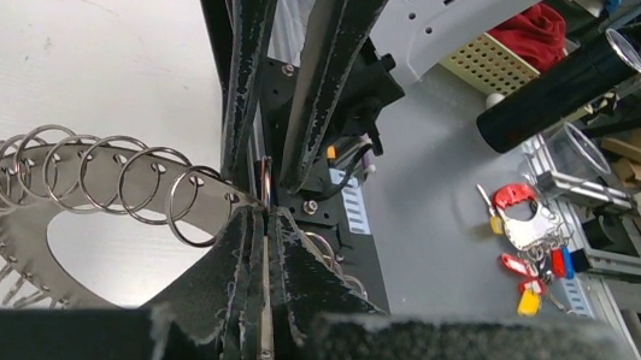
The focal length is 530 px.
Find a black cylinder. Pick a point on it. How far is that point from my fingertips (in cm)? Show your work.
Where the fingertips would meet: at (266, 218), depth ≈ 14.9 cm
Black cylinder: at (604, 64), depth ≈ 64.4 cm
Ahead = object depth - fingertip depth = 64.4 - 14.9 = 49.5 cm
Right of the fingertips ≈ 41.4 cm
Down from the fingertips ≈ -12.8 cm
Total distance = sqrt(ahead^2 + right^2 + down^2) = sqrt(49.5^2 + 41.4^2 + (-12.8)^2) = 65.8 cm
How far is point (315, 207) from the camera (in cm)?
50.2
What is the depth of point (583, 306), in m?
0.684
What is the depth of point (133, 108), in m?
0.456
